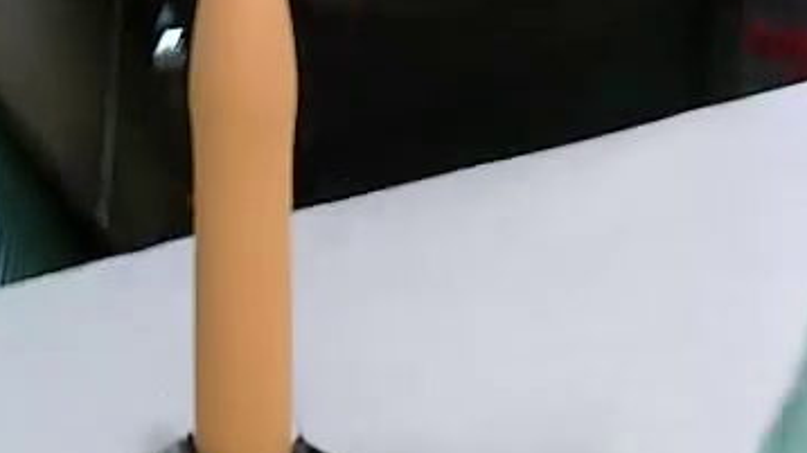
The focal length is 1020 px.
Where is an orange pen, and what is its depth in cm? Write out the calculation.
Position in the image: (244, 174)
Endpoints: (195, 365), (292, 367)
Size in pixels = sqrt((292 - 195)^2 + (367 - 365)^2) = 97 px
Actual size ≈ 1.2 cm
Distance = focal length * actual size / size in pixels = 1020 * 1.2 / 97 = 12.6 cm
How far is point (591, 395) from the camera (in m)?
0.461
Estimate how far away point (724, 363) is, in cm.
44.9
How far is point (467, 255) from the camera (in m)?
0.536
